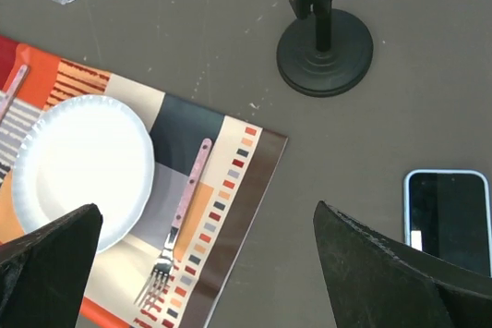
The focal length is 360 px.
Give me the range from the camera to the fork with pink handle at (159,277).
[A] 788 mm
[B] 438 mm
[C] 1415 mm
[B]
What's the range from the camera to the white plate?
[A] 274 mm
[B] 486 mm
[B]
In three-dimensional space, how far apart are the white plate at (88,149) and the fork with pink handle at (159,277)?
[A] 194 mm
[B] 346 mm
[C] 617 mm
[A]
